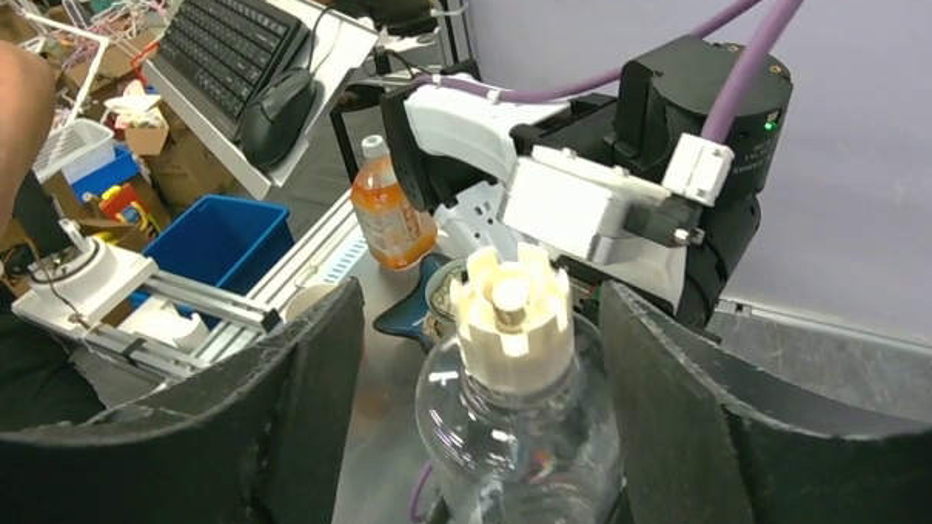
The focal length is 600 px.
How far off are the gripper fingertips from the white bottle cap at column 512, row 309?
Around 8 mm.
